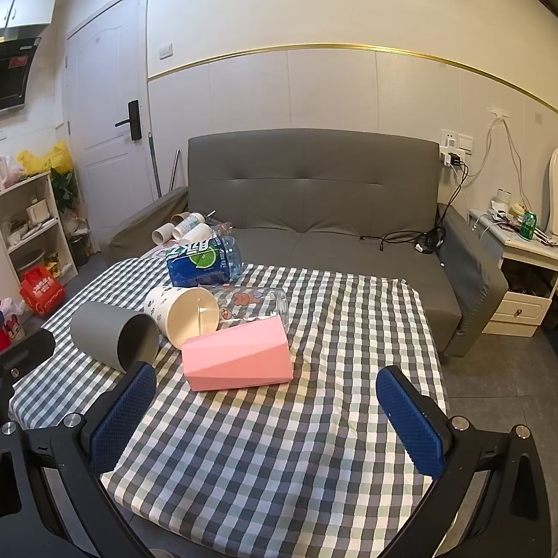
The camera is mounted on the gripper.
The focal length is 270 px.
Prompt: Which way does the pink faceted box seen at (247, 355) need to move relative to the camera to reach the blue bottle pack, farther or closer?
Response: Farther.

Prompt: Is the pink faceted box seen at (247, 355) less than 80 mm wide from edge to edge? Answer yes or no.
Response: Yes.

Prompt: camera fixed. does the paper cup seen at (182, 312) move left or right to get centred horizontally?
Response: Right.

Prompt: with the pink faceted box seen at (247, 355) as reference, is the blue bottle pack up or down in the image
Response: Up.

